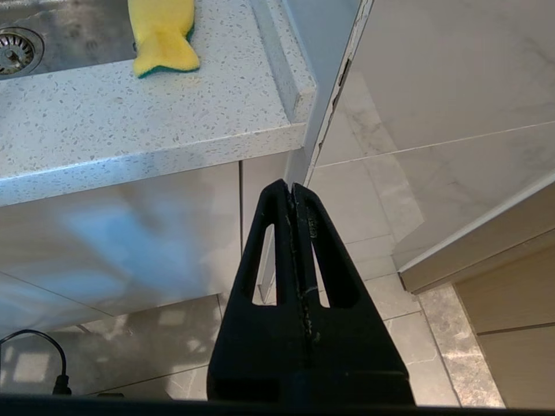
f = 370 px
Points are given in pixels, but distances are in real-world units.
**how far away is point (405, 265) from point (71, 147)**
roughly 0.841 metres

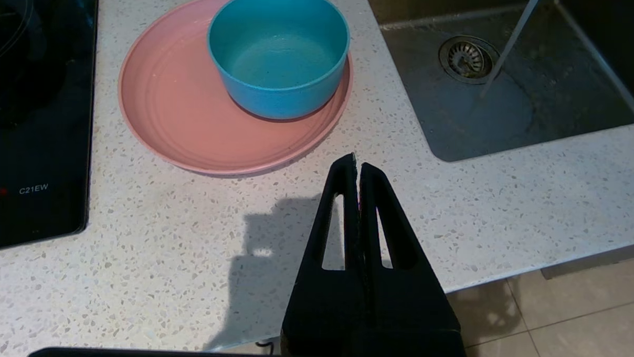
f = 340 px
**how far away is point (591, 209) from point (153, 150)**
roughly 0.354 metres

